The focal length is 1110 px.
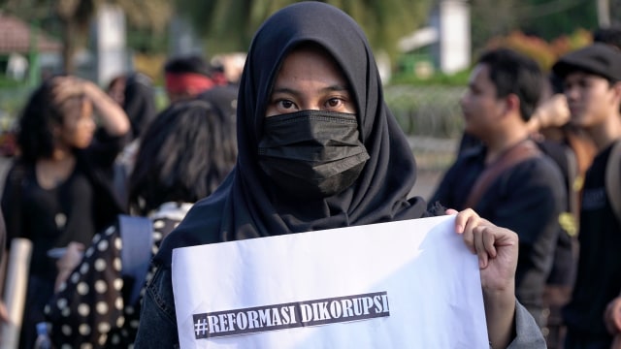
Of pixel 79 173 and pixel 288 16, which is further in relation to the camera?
pixel 79 173

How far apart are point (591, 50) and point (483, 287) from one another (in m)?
2.98

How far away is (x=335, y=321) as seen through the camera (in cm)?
242

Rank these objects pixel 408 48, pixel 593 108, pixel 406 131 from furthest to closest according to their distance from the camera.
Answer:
pixel 408 48 → pixel 406 131 → pixel 593 108

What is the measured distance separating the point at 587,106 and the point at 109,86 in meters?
6.55

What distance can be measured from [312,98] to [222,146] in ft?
4.84

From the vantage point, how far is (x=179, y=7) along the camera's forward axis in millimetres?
12641

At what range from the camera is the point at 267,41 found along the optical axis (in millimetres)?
2574

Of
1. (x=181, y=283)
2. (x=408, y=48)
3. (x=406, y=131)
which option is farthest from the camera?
(x=408, y=48)

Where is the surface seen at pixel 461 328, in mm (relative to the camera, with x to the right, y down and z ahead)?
(334, 340, 2453)

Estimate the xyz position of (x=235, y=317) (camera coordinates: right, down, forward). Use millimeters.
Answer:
(-164, 312, 2420)

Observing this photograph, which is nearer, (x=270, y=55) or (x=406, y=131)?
(x=270, y=55)

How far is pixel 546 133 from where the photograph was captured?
319 inches

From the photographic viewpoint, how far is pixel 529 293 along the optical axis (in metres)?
5.23

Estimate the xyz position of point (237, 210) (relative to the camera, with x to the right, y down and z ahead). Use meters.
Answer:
(-0.17, 0.08, 2.55)

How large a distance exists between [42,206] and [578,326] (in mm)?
2742

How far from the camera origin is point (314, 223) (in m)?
2.55

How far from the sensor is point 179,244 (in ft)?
8.46

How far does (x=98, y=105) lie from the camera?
625 centimetres

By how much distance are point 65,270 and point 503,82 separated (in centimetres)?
271

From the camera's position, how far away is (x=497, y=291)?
98.2 inches

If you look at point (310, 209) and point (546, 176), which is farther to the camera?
point (546, 176)

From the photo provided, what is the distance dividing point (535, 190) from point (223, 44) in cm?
708
